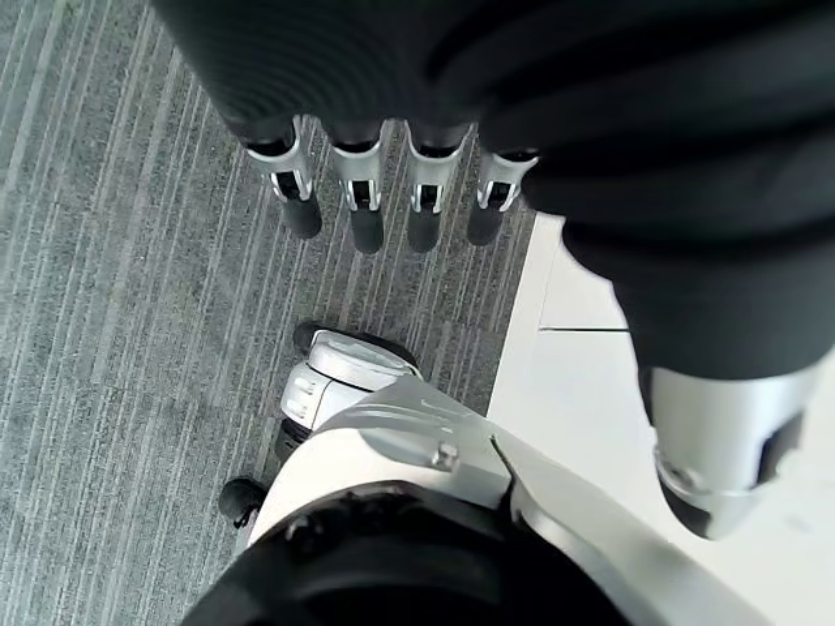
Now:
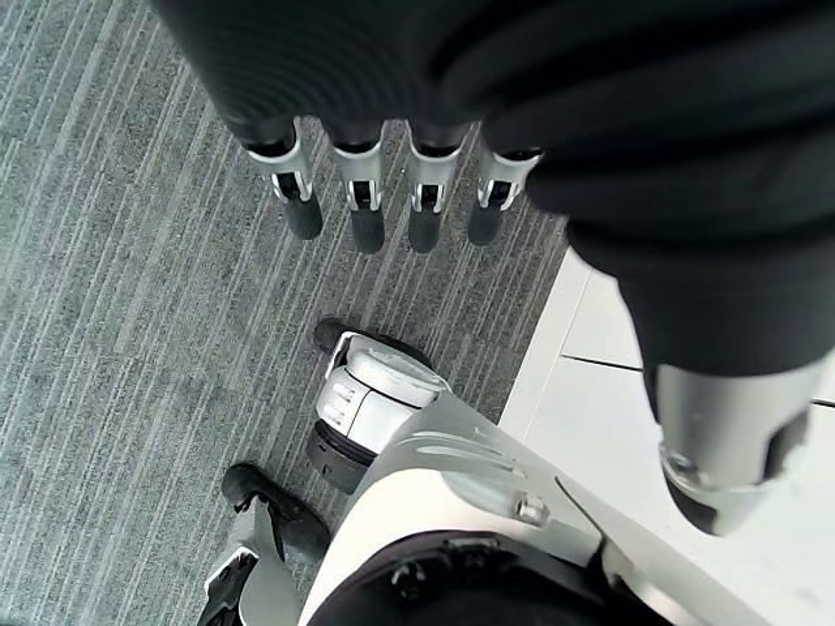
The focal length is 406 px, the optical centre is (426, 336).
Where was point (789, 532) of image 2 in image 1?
hidden
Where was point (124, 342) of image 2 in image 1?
[101, 372]
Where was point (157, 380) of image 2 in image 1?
[139, 406]
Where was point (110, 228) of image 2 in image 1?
[71, 259]
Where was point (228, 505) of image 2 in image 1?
[228, 522]
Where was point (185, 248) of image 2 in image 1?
[151, 269]
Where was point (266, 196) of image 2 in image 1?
[227, 207]
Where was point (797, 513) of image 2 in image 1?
hidden
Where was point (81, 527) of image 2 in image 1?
[81, 565]
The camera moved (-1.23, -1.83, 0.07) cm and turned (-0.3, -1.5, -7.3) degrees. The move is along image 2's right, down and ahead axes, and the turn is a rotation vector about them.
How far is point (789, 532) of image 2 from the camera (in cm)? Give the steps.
Match in image 1: hidden, so can't triangulate
Estimated depth ≈ 25.0 cm
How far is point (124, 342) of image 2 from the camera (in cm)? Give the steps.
Match in image 1: (101, 372)
Lens distortion: small
Corrected for the turn = (101, 372) rotated by (0.3, 1.5, 7.3) degrees = (116, 329)
Shift in y = 329 − 342 = -13 px
Pixels from centre = 329 − 336 = -7 px
Depth = (focal length × move down − pixels from centre × move ahead) / shift = (406 × (-1.83) − (-7) × 0.07) / (-13) = (-742.98 − (-0.49)) / (-13) = -742.49 / (-13) = 57.1 cm
